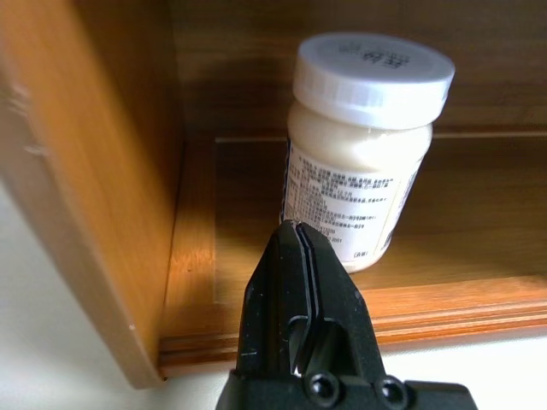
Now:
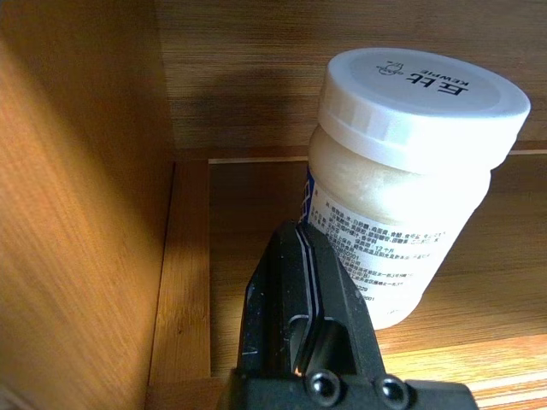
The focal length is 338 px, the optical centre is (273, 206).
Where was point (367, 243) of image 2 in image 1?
[331, 189]
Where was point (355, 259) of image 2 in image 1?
[323, 203]
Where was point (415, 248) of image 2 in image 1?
[369, 192]
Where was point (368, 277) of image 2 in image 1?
[335, 220]
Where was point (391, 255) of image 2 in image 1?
[350, 198]
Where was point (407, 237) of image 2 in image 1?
[361, 181]
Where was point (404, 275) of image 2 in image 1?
[364, 217]
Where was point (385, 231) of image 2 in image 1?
[343, 177]
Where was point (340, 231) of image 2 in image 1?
[310, 179]
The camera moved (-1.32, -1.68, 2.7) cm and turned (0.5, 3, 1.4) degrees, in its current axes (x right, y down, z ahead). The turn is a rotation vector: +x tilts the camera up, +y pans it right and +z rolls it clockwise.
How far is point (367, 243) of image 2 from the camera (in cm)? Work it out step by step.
Same point in image 1: (331, 189)
Lens distortion: small
With the camera's turn undone = (331, 189) rotated by (-0.5, -3, -1.4) degrees = (313, 191)
Shift in x = 313 − 367 = -54 px
Pixels from centre = 313 − 273 = 40 px
Depth = (focal length × move right − pixels from centre × move ahead) / shift = (338 × (-1.32) − 40 × 2.7) / (-54) = (-446.16 − 108) / (-54) = -554.16 / (-54) = 10.3 cm
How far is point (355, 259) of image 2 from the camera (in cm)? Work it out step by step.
Same point in image 1: (323, 203)
Lens distortion: small
With the camera's turn undone = (323, 203) rotated by (-0.5, -3, -1.4) degrees = (305, 205)
Shift in y = 205 − 259 = -54 px
Pixels from centre = 205 − 206 = -1 px
Depth = (focal length × move down − pixels from centre × move ahead) / shift = (338 × (-1.68) − (-1) × 2.7) / (-54) = (-567.84 − (-2.7)) / (-54) = -565.14 / (-54) = 10.5 cm
